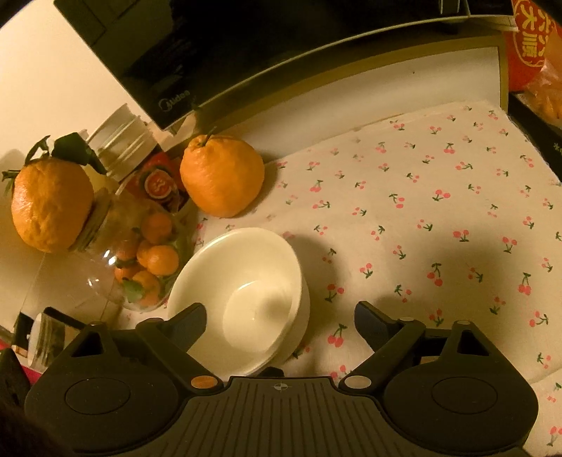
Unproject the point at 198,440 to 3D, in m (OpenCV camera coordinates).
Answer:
(-0.016, 0.039, 0.039)

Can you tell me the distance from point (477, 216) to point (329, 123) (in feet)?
0.700

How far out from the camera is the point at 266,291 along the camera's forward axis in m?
0.189

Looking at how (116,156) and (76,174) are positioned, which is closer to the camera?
(76,174)

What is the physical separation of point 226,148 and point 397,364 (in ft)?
0.810

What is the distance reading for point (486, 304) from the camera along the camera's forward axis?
0.453ft

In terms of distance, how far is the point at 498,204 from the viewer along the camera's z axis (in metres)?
0.165

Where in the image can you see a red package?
(527, 39)

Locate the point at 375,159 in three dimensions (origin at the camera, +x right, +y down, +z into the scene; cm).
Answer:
(9.8, -8.7, 25.3)

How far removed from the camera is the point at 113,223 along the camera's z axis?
0.774ft

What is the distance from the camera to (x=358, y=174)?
253mm

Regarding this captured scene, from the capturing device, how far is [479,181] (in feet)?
0.603

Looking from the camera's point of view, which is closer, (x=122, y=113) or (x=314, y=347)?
(x=314, y=347)

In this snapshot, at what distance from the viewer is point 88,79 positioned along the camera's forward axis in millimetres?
287

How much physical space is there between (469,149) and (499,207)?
0.079 m

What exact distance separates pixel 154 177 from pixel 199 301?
7.61 inches

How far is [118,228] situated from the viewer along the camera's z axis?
24.2 centimetres

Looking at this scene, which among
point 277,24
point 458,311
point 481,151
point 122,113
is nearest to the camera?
point 458,311
